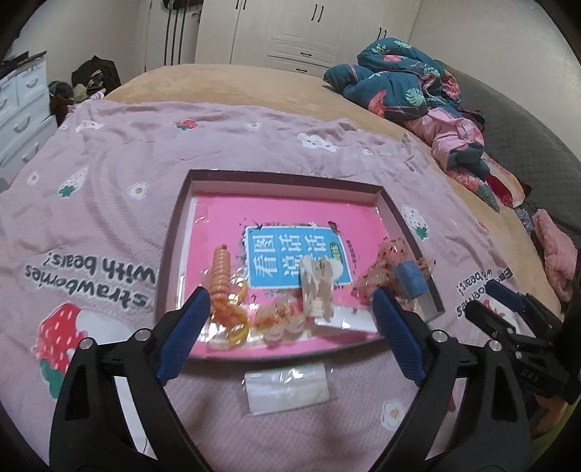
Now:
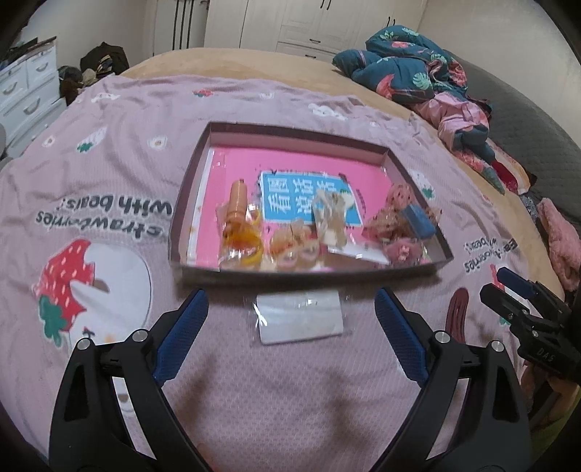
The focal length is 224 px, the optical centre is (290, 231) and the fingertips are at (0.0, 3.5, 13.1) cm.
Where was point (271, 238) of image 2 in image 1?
[256, 311]
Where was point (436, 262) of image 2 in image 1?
[426, 322]
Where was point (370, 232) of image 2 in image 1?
[359, 293]
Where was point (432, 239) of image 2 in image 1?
[424, 294]
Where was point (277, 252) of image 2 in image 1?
[263, 325]
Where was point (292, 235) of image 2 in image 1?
[277, 313]
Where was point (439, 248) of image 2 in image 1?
[431, 300]
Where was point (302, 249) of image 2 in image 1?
[288, 325]
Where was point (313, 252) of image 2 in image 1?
[299, 326]
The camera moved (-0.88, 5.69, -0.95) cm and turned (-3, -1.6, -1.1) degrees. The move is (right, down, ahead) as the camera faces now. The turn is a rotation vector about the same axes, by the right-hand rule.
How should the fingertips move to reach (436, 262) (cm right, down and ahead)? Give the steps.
In image 1: (426, 322)
Lens distortion: too large to triangulate
Depth ≈ 20.7 cm
Right of the camera ≈ 16.2 cm
Down from the camera ≈ 3.4 cm
From the fingertips = (right, down, depth) - fingertips = (16.2, 3.4, 20.7) - (0.0, 3.5, 13.1) = (16.2, -0.1, 7.6) cm
Is that point where the fingertips would close? no
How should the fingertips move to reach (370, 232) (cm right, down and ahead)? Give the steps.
In image 1: (359, 293)
Lens distortion: too large to triangulate
Depth ≈ 24.9 cm
Right of the camera ≈ 9.3 cm
Down from the camera ≈ 0.2 cm
From the fingertips = (right, down, depth) - fingertips = (9.3, 0.2, 24.9) - (0.0, 3.5, 13.1) = (9.3, -3.3, 11.8) cm
Is that point where the fingertips would close? no
